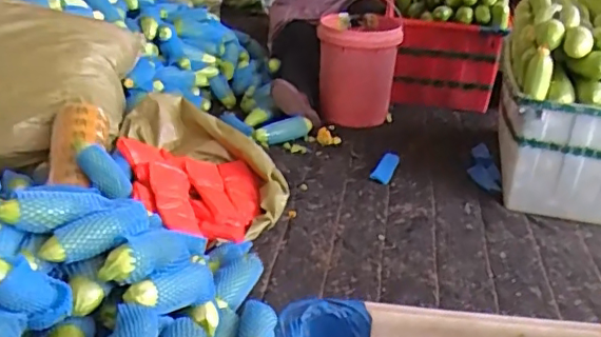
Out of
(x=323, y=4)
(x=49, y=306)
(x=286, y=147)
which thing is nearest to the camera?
(x=49, y=306)

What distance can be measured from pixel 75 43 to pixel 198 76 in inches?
19.37

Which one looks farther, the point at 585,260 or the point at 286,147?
the point at 286,147

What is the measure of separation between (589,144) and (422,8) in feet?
3.900

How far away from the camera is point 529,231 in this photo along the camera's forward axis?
5.309 ft

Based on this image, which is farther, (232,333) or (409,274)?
(409,274)

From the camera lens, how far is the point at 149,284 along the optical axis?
3.309ft

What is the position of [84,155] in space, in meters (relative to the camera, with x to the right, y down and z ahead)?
(-0.503, -0.031, 1.401)

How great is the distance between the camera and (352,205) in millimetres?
1691

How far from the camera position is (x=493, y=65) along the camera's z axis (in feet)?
7.246

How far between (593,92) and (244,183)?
36.82 inches

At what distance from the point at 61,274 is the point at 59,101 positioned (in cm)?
79.6

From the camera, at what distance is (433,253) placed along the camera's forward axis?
4.901 feet

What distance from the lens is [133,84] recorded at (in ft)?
6.161

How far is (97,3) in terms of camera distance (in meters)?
2.110

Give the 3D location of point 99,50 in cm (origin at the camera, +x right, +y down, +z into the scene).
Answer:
(-59.7, -35.3, 178.5)

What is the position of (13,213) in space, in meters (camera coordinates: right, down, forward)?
(-0.471, 0.073, 0.984)

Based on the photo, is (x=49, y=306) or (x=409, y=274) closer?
(x=49, y=306)

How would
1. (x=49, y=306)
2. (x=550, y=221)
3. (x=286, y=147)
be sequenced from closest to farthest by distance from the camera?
(x=49, y=306), (x=550, y=221), (x=286, y=147)

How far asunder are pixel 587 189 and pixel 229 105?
1.258m

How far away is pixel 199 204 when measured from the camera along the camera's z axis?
149.4 cm

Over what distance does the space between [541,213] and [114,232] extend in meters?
1.211

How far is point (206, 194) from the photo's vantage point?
160.4cm
